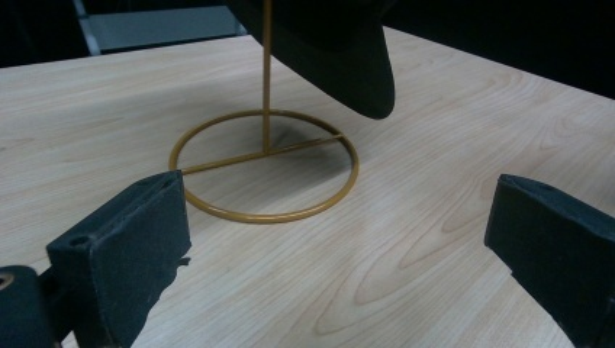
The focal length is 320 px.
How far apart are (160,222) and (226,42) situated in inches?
20.02

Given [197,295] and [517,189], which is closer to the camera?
[517,189]

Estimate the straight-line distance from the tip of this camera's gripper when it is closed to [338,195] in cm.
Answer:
12.4

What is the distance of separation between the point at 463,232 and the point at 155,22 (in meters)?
1.750

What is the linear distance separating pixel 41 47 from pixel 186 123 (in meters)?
1.518

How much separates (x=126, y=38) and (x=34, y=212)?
63.11 inches

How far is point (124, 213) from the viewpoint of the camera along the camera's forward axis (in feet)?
0.217

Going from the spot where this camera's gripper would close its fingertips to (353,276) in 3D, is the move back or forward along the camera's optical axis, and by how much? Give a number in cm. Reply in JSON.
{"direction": "forward", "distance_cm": 7.2}

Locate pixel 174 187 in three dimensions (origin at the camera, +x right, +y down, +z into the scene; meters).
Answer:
(-0.035, 0.004, 0.083)

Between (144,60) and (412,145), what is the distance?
0.378 meters

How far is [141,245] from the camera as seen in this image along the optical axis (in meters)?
0.069

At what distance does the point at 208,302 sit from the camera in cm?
16.6

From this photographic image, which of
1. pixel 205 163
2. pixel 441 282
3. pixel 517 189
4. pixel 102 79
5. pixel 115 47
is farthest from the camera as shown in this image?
pixel 115 47

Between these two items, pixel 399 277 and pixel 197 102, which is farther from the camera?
pixel 197 102

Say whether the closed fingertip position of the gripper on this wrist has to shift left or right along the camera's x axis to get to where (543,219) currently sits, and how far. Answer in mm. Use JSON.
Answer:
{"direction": "right", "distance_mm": 46}

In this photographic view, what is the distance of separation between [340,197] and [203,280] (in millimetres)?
110

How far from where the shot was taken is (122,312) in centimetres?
6.3

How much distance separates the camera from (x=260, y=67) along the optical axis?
0.439 meters

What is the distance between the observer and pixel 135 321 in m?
0.067

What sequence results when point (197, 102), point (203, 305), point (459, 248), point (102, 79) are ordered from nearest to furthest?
point (203, 305) → point (459, 248) → point (197, 102) → point (102, 79)

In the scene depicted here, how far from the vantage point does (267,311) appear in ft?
0.538

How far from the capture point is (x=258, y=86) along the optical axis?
1.273ft

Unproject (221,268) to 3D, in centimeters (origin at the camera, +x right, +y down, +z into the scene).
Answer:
(-4.9, 5.5, 18.2)

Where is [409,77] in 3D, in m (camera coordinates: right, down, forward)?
(0.148, -0.137, 0.447)

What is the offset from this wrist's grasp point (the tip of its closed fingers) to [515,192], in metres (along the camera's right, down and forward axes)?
(0.044, -0.002, -0.031)

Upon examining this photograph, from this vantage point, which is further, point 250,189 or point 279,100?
point 279,100

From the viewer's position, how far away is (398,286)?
181mm
